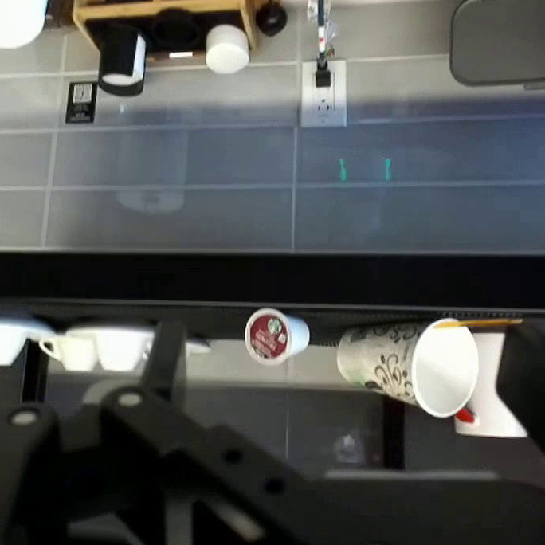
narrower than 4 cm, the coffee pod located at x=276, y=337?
No.
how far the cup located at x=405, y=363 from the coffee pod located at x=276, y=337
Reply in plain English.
About 11.4 cm apart.
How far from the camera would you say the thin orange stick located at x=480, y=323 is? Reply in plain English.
Depth: 51.3 cm.
